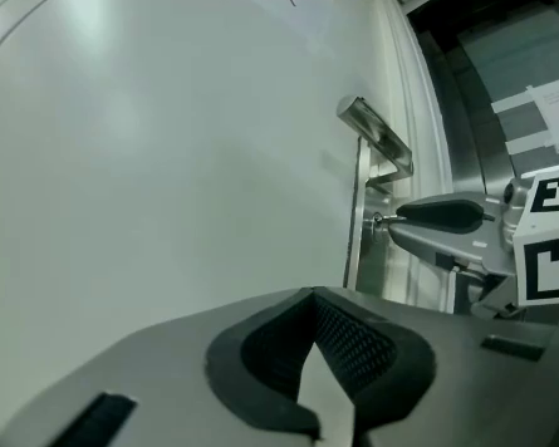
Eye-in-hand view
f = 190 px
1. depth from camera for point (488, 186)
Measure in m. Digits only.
0.355
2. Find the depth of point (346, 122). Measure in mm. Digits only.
143
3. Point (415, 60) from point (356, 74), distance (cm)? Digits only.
29.2
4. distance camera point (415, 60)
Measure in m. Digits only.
0.307
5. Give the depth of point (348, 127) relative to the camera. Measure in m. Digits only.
0.220
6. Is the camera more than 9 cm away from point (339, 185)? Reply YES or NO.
YES
